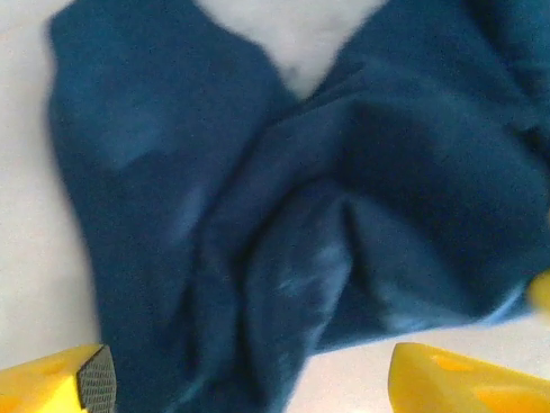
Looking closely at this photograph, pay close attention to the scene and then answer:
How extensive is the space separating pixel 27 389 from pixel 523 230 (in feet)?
0.506

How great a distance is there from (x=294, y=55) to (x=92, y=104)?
0.100 meters

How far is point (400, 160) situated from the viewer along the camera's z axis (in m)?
0.168

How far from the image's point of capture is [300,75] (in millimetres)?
218

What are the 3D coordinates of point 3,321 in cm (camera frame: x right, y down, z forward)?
(-10.0, 4.2, 15.5)

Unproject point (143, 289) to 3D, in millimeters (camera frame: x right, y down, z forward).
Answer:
(-51, 32, 167)

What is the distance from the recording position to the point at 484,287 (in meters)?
0.161

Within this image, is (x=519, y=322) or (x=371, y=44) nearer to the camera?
(x=371, y=44)

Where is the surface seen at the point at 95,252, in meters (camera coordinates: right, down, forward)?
(-0.071, 0.018, 0.170)

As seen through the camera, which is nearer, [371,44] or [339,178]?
[339,178]

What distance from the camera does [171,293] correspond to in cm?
16.7

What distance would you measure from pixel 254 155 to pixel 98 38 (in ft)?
0.277

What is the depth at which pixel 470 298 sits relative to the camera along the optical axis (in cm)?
16.2

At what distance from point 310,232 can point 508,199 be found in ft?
0.226

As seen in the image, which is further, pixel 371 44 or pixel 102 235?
pixel 371 44

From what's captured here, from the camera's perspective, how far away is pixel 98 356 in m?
0.084

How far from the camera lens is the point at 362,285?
17.1 cm

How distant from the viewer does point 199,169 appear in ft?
0.585

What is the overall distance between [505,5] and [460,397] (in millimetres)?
247

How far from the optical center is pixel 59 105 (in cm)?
17.5

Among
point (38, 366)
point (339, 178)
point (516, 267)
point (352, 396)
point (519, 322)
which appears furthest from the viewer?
point (519, 322)

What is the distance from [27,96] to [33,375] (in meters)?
0.139

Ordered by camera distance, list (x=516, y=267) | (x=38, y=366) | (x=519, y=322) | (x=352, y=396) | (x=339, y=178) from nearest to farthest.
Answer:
(x=38, y=366), (x=516, y=267), (x=339, y=178), (x=352, y=396), (x=519, y=322)
